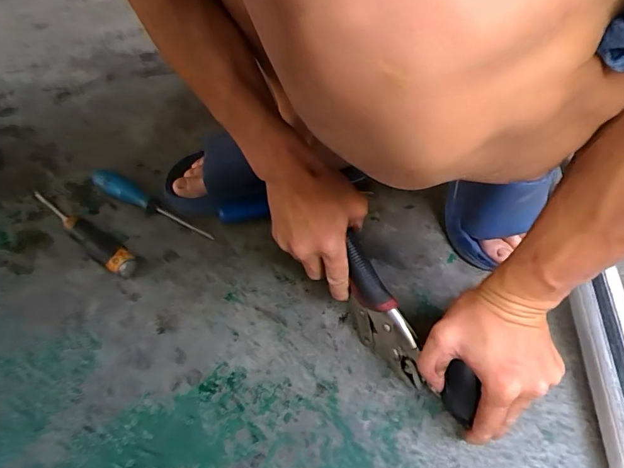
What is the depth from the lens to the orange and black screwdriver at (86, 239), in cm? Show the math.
Opposite edges: (33, 191), (134, 273)
True span parallel to the image plane ≈ 15.6 cm
Span in the image = √((134 − 33)² + (273 − 191)²) = 130 px
Focal length ≈ 420 px
Distance from the camera = focal length × true span ÷ span in the image = 420 × 15.6 ÷ 130 = 50.4 cm
